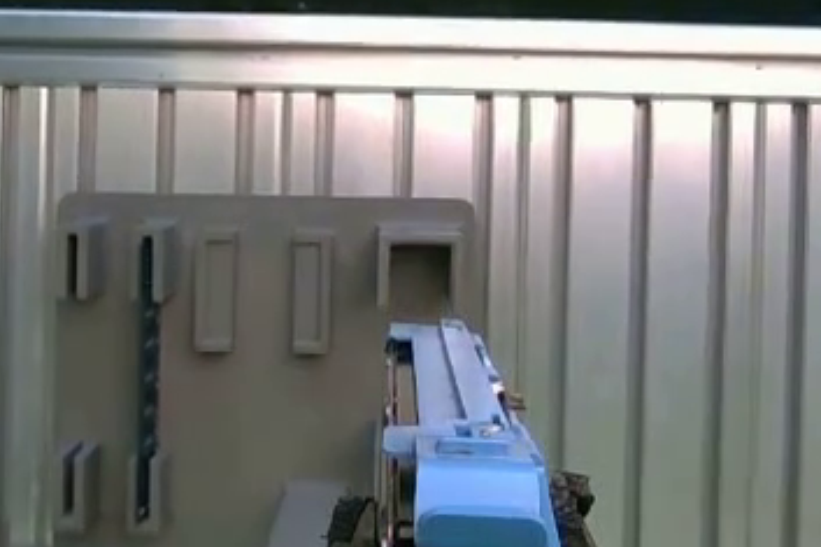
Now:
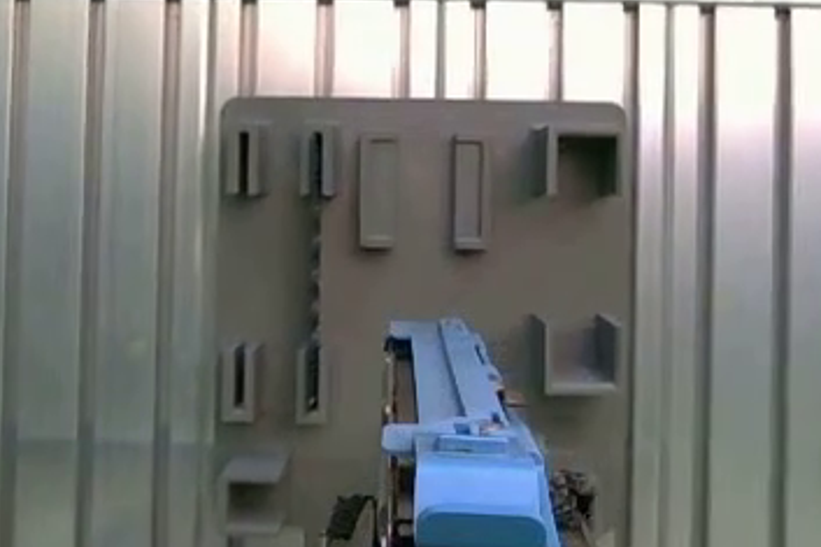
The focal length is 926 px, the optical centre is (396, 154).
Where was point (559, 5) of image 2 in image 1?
[409, 96]
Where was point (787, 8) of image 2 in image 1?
[646, 99]
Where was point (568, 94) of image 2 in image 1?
[416, 190]
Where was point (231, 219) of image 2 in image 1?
[67, 319]
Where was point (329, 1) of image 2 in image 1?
[170, 91]
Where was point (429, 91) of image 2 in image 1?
[272, 187]
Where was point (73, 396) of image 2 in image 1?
out of view
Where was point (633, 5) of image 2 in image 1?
[487, 96]
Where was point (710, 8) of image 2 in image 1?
[567, 98]
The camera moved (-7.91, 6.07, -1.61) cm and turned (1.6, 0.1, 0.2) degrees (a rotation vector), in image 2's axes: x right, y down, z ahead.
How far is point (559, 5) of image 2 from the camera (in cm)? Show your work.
Match in image 1: (409, 96)
Lens distortion: small
With the camera's turn undone = (409, 96) rotated by (-1.6, -0.1, -0.2) degrees = (407, 122)
Parallax in x = 407 − 559 = -152 px
Pixels from centre = 407 − 396 = 11 px
Depth = (focal length × move right − pixels from centre × move ahead) ÷ parallax = (926 × (-7.91) − 11 × (-1.61)) ÷ (-152) = (-7324.66 − (-17.71)) ÷ (-152) = -7306.95 ÷ (-152) = 48.1 cm
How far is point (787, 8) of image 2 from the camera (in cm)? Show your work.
Match in image 1: (646, 99)
Lens distortion: small
With the camera's turn undone = (646, 99) rotated by (-1.6, -0.1, -0.2) degrees = (644, 124)
Parallax in x = 644 − 787 = -143 px
Pixels from centre = 644 − 396 = 248 px
Depth = (focal length × move right − pixels from centre × move ahead) ÷ parallax = (926 × (-7.91) − 248 × (-1.61)) ÷ (-143) = (-7324.66 − (-399.28)) ÷ (-143) = -6925.38 ÷ (-143) = 48.4 cm
